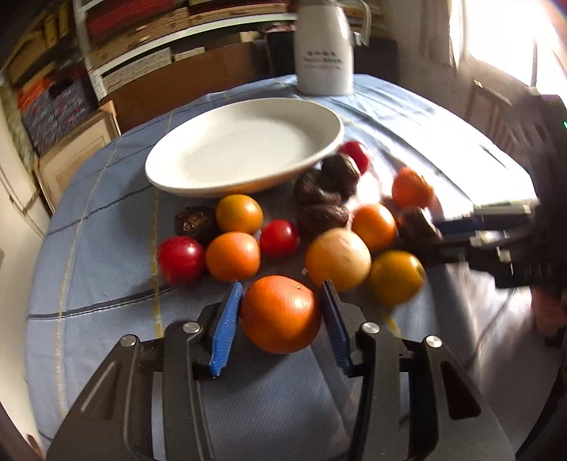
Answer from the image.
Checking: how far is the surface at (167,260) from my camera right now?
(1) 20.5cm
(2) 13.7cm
2

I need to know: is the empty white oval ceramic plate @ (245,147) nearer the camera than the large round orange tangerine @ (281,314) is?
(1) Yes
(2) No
2

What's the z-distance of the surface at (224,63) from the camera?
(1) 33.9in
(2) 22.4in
1

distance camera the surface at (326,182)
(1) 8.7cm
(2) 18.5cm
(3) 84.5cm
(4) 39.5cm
2

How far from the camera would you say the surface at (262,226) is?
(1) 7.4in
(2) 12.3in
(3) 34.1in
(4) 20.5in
1

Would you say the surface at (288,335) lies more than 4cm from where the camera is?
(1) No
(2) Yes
2

